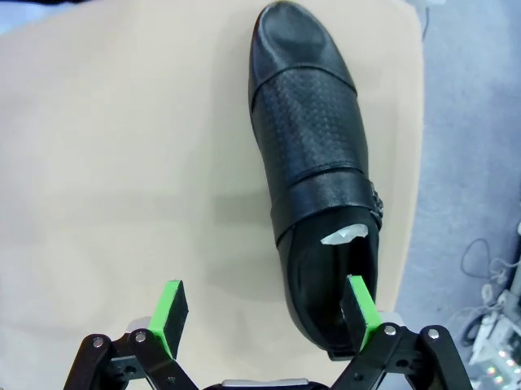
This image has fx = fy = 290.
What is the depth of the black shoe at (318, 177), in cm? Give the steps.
True size ≈ 6.8 cm
Edge pixels: (268, 187), (367, 168)
Size in the image = √((367 − 268)² + (187 − 168)²) = 101 px
Depth = focal length × true size / size in the image = 290 × 6.8 / 101 = 19.5 cm
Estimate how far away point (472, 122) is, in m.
1.132
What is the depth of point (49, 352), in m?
0.295
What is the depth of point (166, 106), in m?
0.228
